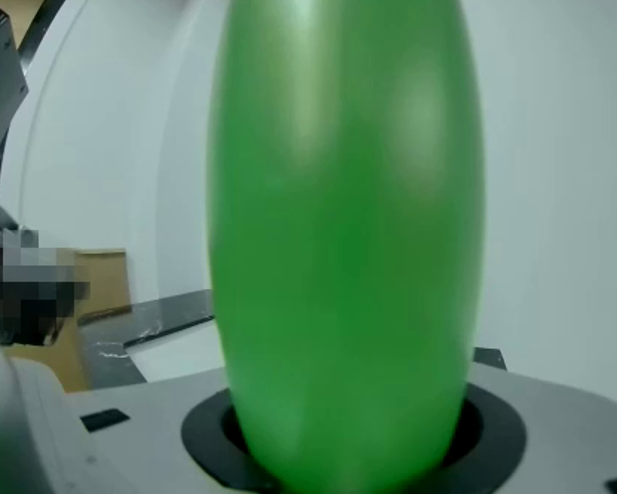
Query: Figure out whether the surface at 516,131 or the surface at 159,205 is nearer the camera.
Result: the surface at 516,131
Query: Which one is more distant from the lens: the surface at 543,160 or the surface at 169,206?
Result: the surface at 169,206
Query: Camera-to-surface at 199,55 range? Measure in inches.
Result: approx. 29.8 in
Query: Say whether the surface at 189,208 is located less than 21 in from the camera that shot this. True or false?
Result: false
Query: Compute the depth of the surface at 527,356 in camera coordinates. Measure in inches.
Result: approx. 12.1 in
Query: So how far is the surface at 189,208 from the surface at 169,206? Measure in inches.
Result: approx. 3.0 in
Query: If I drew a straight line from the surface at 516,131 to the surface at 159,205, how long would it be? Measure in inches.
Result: approx. 41.9 in
